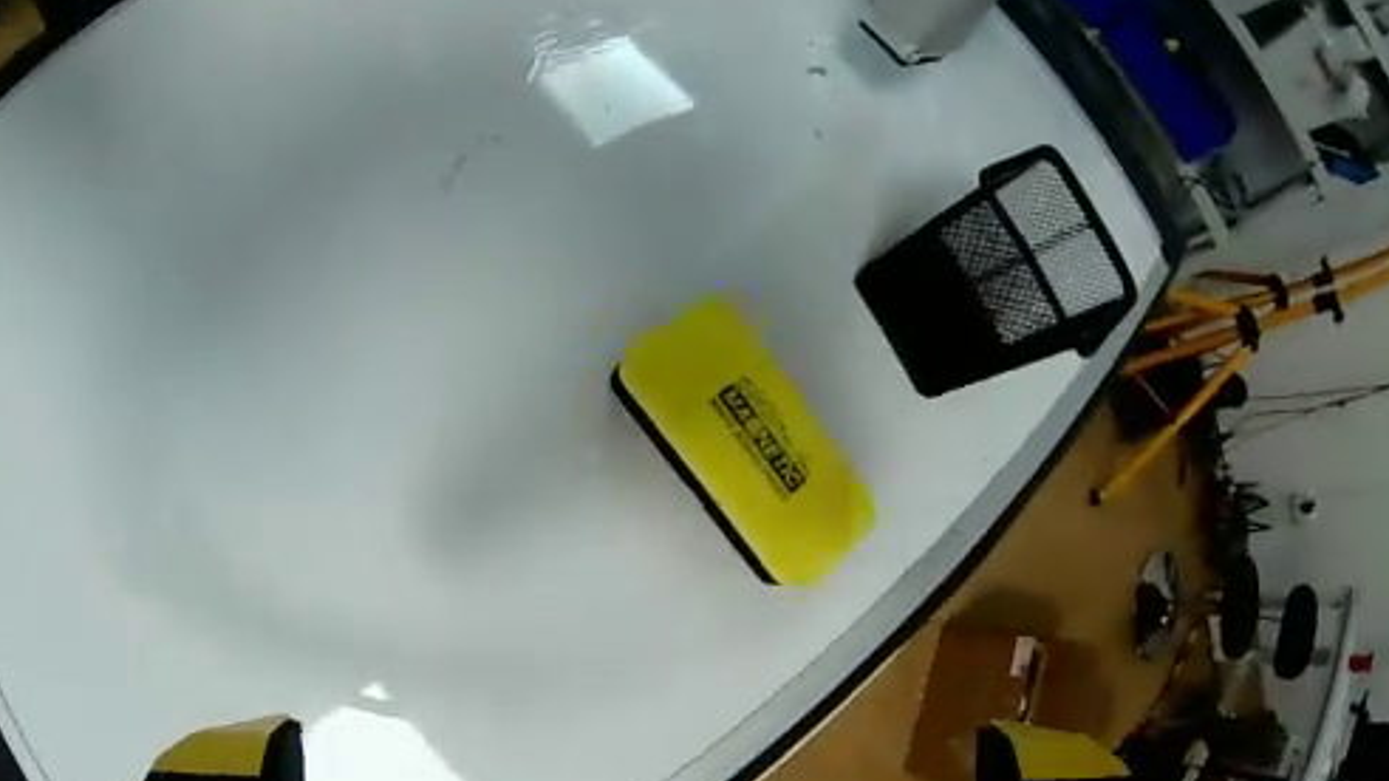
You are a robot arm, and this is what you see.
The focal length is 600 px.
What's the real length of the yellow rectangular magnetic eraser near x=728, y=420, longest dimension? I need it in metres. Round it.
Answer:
around 0.11 metres
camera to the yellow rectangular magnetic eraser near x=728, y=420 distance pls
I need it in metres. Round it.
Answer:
around 0.21 metres
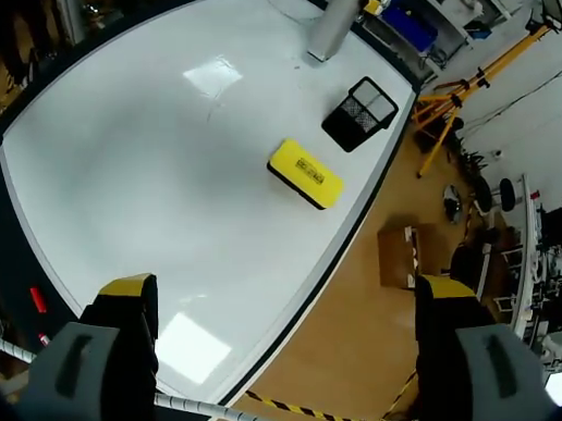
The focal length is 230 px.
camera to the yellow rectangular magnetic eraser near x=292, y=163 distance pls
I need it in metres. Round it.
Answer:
around 0.32 metres
